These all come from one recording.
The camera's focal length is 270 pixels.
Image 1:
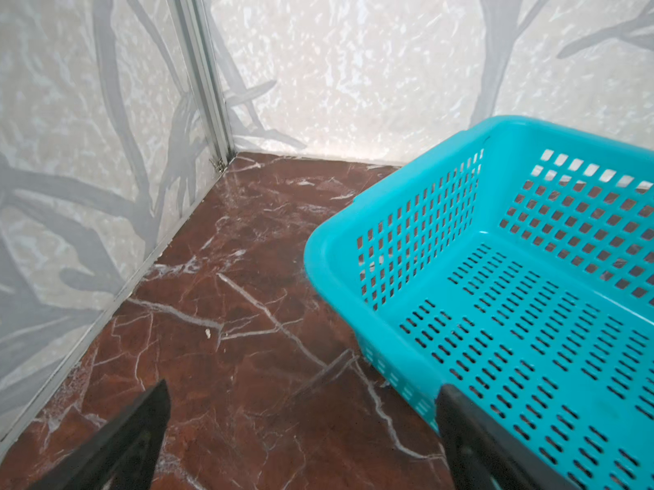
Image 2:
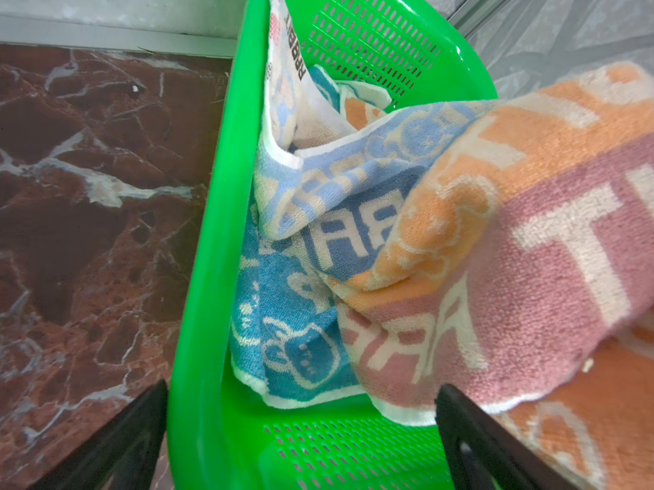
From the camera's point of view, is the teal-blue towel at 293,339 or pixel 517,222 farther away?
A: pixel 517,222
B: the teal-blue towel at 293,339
B
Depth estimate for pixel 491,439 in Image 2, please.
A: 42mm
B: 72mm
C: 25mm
B
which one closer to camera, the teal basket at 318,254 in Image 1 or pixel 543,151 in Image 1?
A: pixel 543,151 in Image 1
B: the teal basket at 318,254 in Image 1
B
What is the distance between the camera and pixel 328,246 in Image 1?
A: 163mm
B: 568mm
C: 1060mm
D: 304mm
A
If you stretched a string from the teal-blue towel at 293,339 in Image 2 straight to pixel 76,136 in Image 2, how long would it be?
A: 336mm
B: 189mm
B
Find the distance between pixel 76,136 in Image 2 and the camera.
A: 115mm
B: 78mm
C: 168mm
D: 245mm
C
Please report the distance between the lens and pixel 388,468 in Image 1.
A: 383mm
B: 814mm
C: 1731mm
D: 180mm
D
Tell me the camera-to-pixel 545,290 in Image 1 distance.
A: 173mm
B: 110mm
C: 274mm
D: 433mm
C
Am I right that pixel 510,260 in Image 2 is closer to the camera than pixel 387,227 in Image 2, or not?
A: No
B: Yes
B
